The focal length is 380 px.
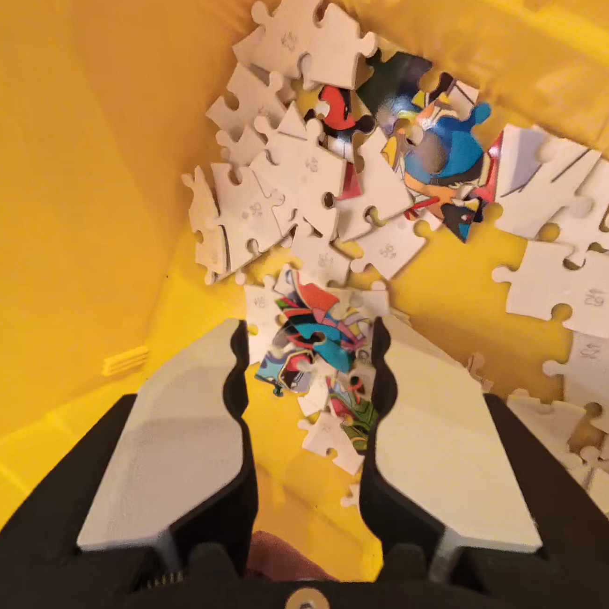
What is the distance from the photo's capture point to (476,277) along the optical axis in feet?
0.425

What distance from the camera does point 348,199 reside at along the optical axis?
0.139m

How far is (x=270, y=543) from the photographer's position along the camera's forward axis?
0.128m

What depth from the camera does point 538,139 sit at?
0.112 meters

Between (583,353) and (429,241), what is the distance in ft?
0.203

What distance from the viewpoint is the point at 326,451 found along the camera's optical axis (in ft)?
0.557

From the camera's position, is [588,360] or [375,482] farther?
[588,360]

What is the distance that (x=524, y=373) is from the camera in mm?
129

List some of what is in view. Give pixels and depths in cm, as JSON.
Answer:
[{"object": "yellow bin", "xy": [55, 194], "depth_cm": 12.1}]

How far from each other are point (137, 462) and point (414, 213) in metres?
0.109

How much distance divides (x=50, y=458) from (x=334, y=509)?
0.429 feet

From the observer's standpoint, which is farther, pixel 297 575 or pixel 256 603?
pixel 297 575

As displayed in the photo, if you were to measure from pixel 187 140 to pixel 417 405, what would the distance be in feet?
0.416

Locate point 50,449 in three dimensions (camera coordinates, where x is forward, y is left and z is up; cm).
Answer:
(15.7, 10.9, -6.3)

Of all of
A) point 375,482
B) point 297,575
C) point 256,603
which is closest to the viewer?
point 256,603

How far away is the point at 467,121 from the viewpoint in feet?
0.374

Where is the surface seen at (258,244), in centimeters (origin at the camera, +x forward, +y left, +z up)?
(15.6, 1.8, 2.3)

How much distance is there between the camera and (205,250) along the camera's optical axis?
16.8cm
